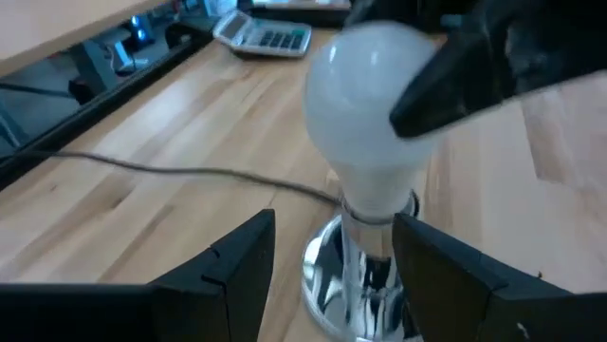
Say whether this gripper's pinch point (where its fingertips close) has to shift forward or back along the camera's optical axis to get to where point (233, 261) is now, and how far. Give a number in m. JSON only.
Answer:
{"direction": "back", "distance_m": 0.041}

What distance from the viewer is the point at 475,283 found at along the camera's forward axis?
6.1cm

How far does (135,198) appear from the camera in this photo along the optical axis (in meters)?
0.287

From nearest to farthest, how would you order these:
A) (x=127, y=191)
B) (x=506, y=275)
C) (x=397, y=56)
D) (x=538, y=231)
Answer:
(x=506, y=275), (x=397, y=56), (x=538, y=231), (x=127, y=191)

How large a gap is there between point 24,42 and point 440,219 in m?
0.907

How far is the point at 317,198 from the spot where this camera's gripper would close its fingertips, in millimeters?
158

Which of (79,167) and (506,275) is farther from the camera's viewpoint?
(79,167)

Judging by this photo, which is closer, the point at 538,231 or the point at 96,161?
the point at 538,231

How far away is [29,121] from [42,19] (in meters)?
1.486

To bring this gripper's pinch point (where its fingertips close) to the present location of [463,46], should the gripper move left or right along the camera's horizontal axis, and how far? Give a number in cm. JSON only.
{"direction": "right", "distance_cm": 3.6}

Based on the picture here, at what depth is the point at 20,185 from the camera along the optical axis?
0.314m

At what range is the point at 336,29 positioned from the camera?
0.558 metres

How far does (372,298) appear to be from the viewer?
0.622 feet

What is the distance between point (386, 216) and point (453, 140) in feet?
0.673

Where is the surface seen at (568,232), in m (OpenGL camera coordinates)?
(0.191, -0.042, -0.221)

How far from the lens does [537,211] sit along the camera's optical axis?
0.778ft

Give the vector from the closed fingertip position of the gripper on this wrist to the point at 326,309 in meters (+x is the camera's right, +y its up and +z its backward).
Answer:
(0.003, -0.066, -0.083)

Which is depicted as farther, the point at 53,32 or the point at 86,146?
the point at 53,32

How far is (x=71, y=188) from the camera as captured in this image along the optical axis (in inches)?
11.95

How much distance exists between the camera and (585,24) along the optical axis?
9.2cm

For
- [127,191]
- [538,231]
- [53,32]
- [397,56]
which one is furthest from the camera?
[53,32]

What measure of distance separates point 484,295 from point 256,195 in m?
0.232

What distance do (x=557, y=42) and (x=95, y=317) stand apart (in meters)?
0.130

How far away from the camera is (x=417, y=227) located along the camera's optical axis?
0.089 meters

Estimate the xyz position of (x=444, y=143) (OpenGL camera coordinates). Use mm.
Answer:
(138, 30, -306)

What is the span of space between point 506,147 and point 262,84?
30.6cm

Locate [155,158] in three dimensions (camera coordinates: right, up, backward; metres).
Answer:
(-0.163, 0.017, -0.329)
